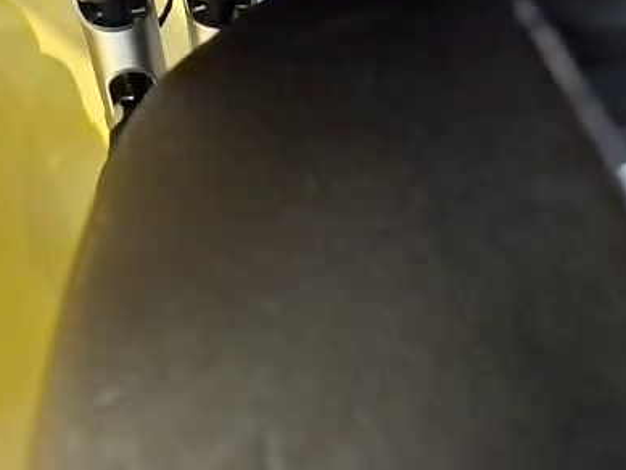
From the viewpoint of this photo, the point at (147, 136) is 67 millimeters away.
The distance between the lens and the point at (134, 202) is 63 millimeters.
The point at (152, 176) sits 64 millimeters from the camera.
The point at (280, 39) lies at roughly 64 millimeters from the camera.
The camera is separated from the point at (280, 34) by 65 millimeters.
